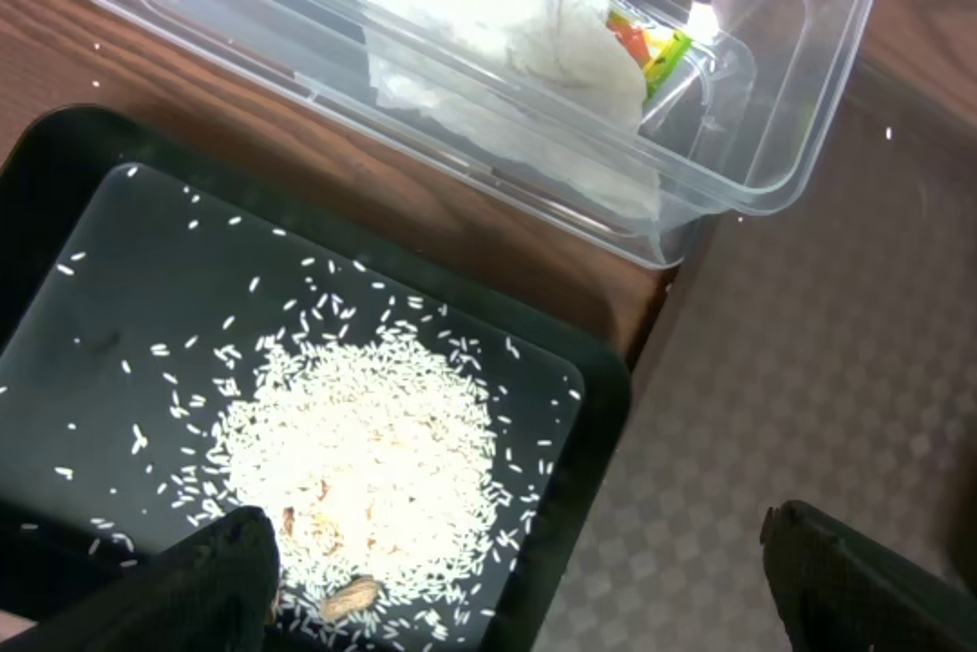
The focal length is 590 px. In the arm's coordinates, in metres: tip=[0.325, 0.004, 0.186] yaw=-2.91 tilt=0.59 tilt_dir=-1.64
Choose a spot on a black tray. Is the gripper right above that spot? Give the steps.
Black tray: pixel (87, 156)
Going straight down, the gripper lands at: (434, 438)
Gap right in the picture ≈ -0.155 m
Gap up in the picture ≈ 0.122 m
Picture right, in the arm's axes = (cos(yaw), sin(yaw)) = (cos(-2.91), sin(-2.91)) = (-0.973, -0.230)
Picture up, in the arm's axes = (-sin(yaw), cos(yaw)) = (0.230, -0.973)
Move = gap right × picture right + gap up × picture up = -0.155 × (-0.973, -0.230) + 0.122 × (0.230, -0.973) = (0.179, -0.083) m
Goal = tip + move = (0.325, 0.004) + (0.179, -0.083) = (0.504, -0.079) m
Length of the move = √(0.179² + (-0.083)²) = 0.197 m
Lined up (within 0.02 m)? 0.197 ≥ 0.02, so no
